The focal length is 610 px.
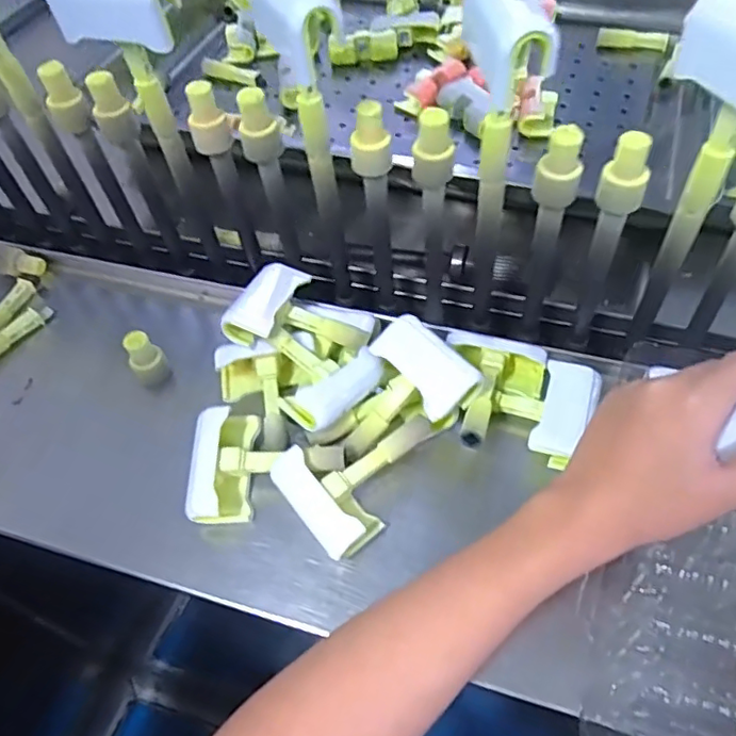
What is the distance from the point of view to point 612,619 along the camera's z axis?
35.5 centimetres

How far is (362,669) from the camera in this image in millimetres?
311

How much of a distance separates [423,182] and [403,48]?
381 millimetres

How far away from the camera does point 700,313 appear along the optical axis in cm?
40.8

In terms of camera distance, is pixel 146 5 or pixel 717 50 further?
pixel 146 5

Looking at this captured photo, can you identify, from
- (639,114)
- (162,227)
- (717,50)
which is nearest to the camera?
(717,50)

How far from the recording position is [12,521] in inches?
17.95

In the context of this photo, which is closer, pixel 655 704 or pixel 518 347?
pixel 655 704

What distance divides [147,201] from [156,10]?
0.183 m

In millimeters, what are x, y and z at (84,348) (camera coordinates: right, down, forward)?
(-248, -17, 546)

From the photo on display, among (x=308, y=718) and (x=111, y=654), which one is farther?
(x=111, y=654)

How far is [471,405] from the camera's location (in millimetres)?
414

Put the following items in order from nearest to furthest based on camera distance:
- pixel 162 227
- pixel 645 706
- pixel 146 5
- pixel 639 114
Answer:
pixel 645 706 → pixel 146 5 → pixel 162 227 → pixel 639 114

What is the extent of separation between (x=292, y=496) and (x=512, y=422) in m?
0.171

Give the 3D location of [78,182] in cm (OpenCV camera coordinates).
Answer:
(-24.5, -15.7, 52.7)

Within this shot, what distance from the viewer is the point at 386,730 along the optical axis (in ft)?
1.002

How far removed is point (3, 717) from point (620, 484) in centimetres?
106.8

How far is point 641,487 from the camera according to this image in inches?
12.54

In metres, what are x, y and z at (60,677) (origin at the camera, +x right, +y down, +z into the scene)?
(-0.505, 0.509, 1.027)

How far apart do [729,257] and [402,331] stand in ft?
0.690

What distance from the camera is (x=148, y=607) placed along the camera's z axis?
111.7cm

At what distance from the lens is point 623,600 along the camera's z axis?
1.181ft

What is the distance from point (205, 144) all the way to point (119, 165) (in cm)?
9.9
